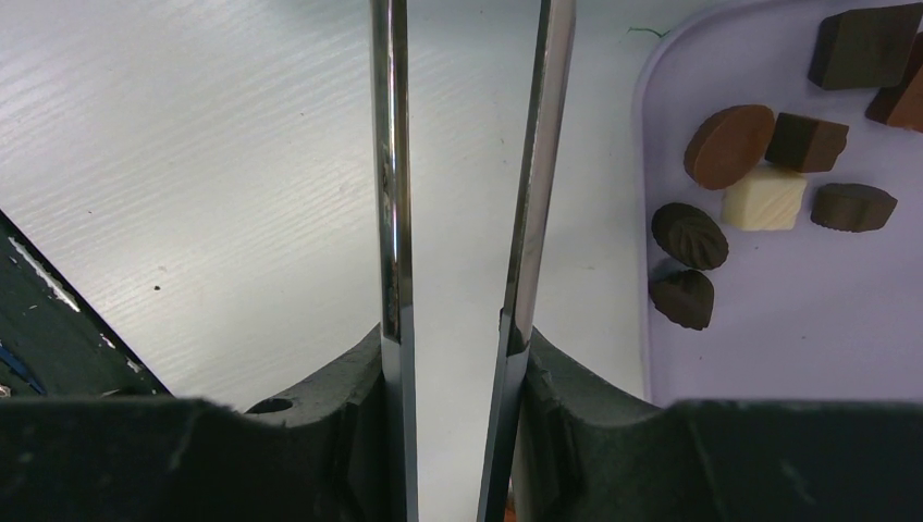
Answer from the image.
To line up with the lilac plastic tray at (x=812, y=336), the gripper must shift right.
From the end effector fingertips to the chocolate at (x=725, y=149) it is 129 mm.
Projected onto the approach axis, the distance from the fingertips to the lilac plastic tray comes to 41 mm.
